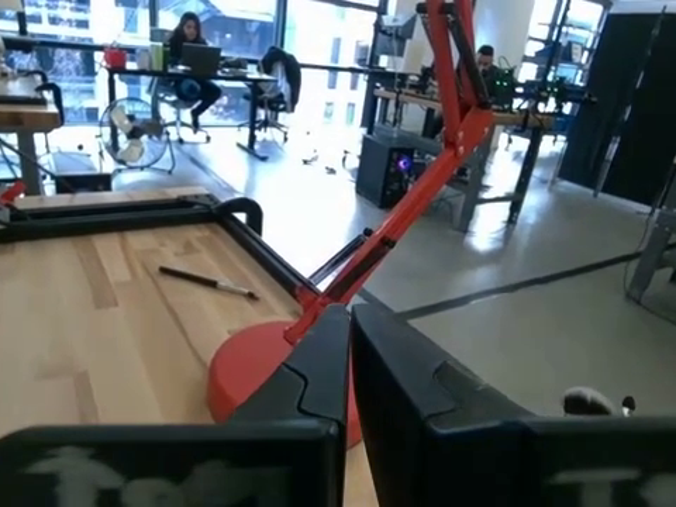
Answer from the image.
How far away does the surface at (618, 313) sit from the point where this was shot in feet? Roughly is fine.
Approx. 8 feet.

What's the range from the camera to the surface at (656, 289) in feet? Roughly is fine.
Approx. 9 feet.

Going by depth from the camera, is the surface at (503, 258) the nearer one relative to the surface at (259, 58)? (Y/N)
Y.

Give the depth of the surface at (220, 266) relative to the camera. Give it in feet. Roughly is fine.
Approx. 2 feet.

Depth to the surface at (540, 290), please. Give it in feet. Roughly is fine.
Approx. 9 feet.

Where along the depth axis is the surface at (393, 178), counting from the camera in feet? Roughly is fine.
Approx. 12 feet.

